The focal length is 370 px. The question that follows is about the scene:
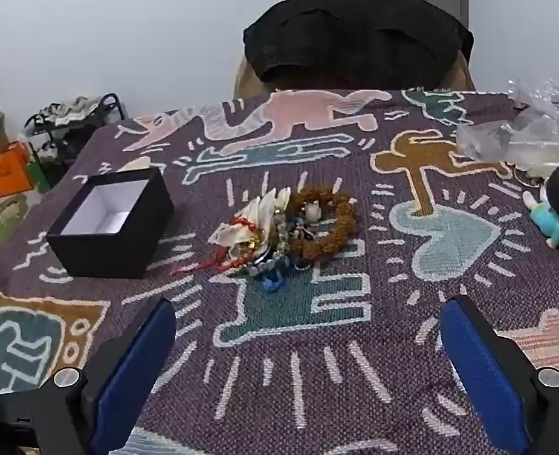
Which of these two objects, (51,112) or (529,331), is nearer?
(529,331)

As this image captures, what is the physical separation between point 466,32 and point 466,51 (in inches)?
1.82

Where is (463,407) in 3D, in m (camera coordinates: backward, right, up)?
(-0.210, 0.122, -0.126)

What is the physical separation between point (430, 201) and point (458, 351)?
312mm

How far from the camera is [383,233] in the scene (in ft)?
1.165

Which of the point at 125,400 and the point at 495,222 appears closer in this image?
the point at 125,400

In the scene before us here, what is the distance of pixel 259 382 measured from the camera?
25.7 centimetres

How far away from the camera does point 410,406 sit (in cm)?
22.2

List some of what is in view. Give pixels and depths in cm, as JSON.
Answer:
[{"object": "patterned cloth", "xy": [301, 358], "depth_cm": 26.7}]

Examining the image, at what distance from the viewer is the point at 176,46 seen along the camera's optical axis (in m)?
1.709

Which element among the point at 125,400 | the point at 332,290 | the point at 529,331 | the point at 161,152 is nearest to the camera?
the point at 125,400

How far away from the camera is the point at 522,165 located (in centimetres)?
36.6

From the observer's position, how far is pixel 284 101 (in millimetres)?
594

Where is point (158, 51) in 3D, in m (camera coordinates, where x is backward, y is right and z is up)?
(-1.725, -0.653, 0.903)

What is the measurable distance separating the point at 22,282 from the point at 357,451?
41.1 cm

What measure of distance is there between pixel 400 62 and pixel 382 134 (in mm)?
270

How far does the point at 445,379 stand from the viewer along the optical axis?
8.99 inches

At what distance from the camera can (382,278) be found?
0.313m
